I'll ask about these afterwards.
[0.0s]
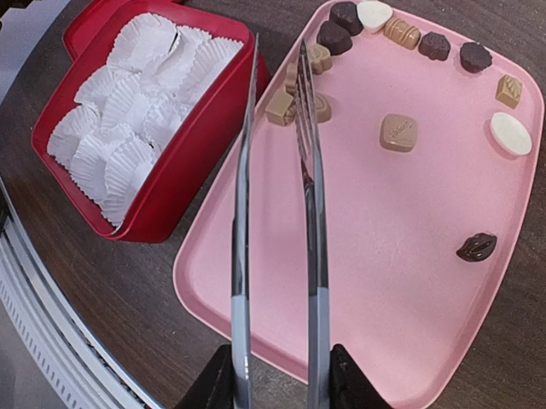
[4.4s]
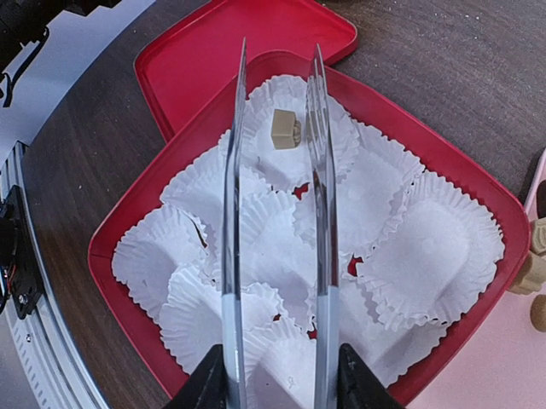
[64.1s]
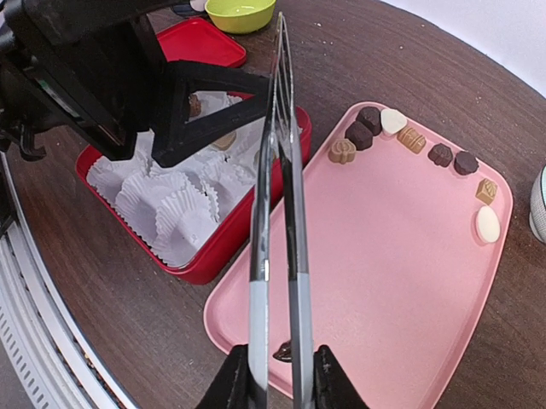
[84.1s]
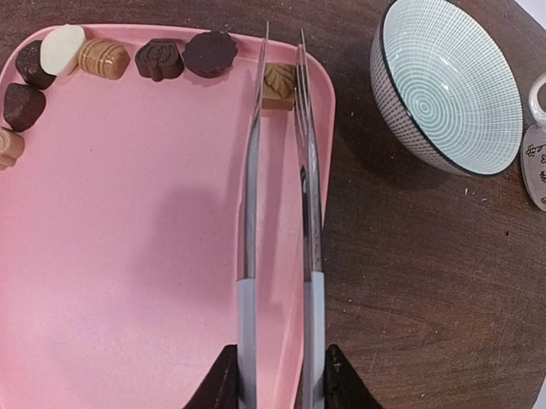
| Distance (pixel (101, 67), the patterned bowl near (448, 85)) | 22.3 centimetres |
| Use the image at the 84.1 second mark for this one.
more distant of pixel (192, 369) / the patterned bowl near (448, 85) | The patterned bowl near (448, 85) |
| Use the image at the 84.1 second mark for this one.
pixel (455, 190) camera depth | 18.4 centimetres |
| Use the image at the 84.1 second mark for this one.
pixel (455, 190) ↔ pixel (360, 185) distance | 8.1 centimetres |
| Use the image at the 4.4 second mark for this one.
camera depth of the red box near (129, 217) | 17.3 centimetres |
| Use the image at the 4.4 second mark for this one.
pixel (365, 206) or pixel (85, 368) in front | Pixel (365, 206) |
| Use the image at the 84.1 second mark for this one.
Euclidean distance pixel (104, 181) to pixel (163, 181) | 3.5 centimetres |
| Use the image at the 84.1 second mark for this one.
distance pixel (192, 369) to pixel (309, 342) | 10.2 centimetres |
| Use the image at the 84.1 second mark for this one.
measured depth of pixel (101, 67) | 13.3 centimetres |
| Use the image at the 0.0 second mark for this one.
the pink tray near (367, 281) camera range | 18.8 centimetres |
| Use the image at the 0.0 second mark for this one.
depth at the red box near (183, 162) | 19.2 centimetres |
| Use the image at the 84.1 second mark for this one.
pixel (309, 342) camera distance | 7.8 centimetres |
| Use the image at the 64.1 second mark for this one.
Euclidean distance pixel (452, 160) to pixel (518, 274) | 15.1 centimetres |
